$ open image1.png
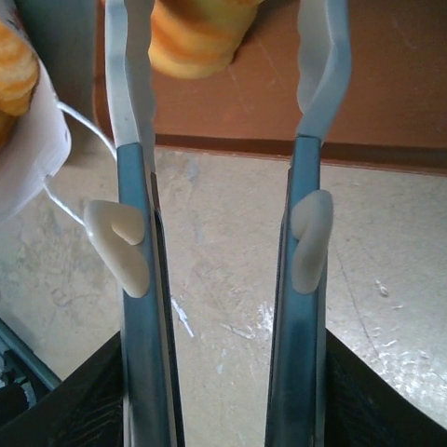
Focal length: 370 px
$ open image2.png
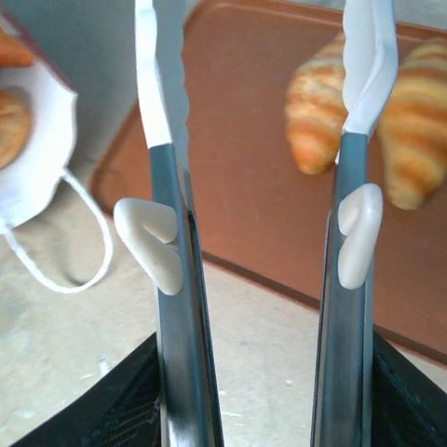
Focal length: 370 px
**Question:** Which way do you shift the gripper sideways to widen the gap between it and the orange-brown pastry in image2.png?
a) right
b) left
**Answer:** b)

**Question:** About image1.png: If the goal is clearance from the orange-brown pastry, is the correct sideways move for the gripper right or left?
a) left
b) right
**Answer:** b)

